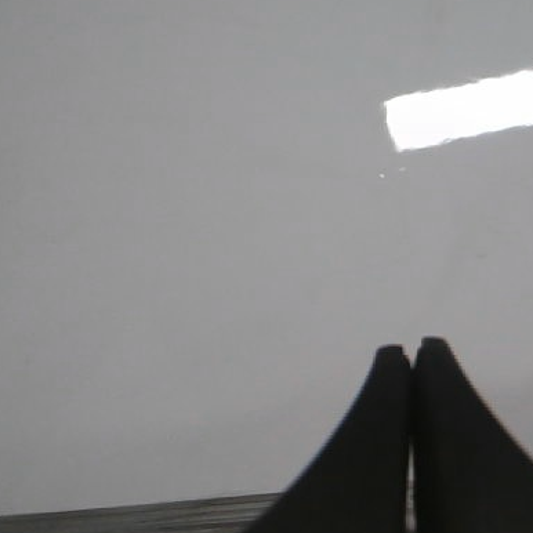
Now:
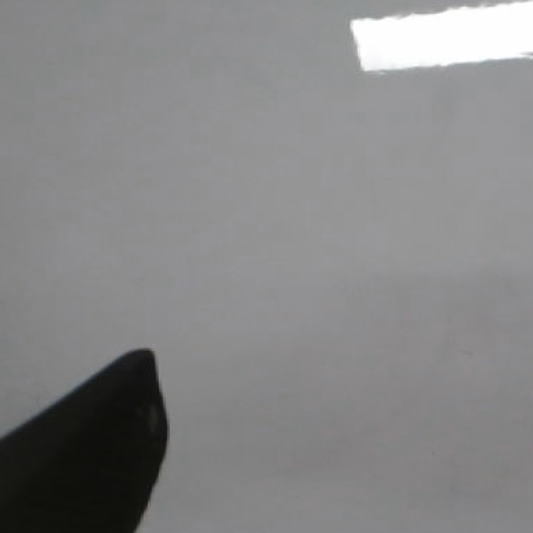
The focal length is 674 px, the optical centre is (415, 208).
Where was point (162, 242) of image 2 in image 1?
[152, 186]
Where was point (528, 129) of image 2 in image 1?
[522, 23]
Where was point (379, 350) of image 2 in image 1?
[381, 266]
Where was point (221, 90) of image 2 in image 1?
[208, 34]
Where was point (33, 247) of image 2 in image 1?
[25, 209]
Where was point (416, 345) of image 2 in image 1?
[421, 256]
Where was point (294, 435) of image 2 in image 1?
[294, 367]
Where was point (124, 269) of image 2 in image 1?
[115, 218]
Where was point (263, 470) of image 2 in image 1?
[261, 409]
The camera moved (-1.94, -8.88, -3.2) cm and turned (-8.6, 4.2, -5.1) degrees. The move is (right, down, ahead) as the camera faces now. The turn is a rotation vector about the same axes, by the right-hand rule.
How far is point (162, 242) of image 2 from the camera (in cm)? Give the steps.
In image 1: (152, 186)
Lens distortion: small
Corrected for the turn = (152, 186) rotated by (8.6, -4.2, 5.1) degrees = (95, 54)
Disparity in y = 54 - 242 = -188 px
Pixels from centre = 54 - 208 = -154 px
Depth = (focal length * move down - pixels from centre * move ahead) / disparity = (674 * (-8.88) - (-154) * (-3.2)) / (-188) = (-5985.12 - 492.8) / (-188) = -6477.92 / (-188) = 34.5 cm
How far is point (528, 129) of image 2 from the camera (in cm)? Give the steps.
In image 1: (522, 23)
Lens distortion: small
Corrected for the turn = (522, 23) rotated by (8.6, -4.2, 5.1) degrees = (497, -80)
Disparity in y = -80 - 129 = -209 px
Pixels from centre = -80 - 208 = -288 px
Depth = (focal length * move down - pixels from centre * move ahead) / disparity = (674 * (-8.88) - (-288) * (-3.2)) / (-209) = (-5985.12 - 921.6) / (-209) = -6906.72 / (-209) = 33.0 cm
